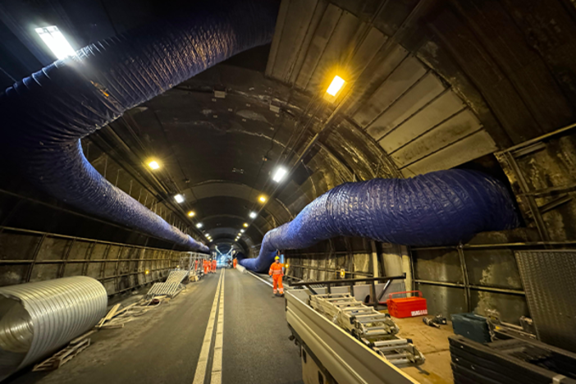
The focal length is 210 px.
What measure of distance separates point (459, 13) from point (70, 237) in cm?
1052

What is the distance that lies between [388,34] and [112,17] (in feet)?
15.2

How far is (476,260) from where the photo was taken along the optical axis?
4.07 metres

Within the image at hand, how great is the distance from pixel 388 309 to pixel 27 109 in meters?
6.08

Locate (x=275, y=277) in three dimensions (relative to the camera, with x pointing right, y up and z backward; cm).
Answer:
(-60, -401, -985)

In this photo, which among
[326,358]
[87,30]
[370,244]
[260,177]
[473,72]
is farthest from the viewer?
[260,177]

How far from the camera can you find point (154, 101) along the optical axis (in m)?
5.41

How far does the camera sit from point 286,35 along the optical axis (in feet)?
13.2

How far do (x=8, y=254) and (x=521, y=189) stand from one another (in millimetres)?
10255

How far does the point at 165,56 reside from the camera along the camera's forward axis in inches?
107

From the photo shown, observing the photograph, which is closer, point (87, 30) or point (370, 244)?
point (87, 30)

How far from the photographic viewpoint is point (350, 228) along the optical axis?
4.40m

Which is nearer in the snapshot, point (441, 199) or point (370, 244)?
point (441, 199)

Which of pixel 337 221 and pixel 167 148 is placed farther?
pixel 167 148

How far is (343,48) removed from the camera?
3.79m

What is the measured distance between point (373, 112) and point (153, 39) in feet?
12.9

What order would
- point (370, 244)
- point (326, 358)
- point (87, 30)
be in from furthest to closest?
point (370, 244) > point (87, 30) > point (326, 358)

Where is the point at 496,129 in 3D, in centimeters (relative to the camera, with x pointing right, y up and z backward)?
(320, 96, -322)

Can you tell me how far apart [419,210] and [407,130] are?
1.84 metres

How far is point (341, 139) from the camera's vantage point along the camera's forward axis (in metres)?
5.67

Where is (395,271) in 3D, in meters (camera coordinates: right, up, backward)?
(3.01, -2.23, -5.92)

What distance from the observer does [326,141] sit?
6105mm

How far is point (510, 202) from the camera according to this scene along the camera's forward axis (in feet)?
11.0
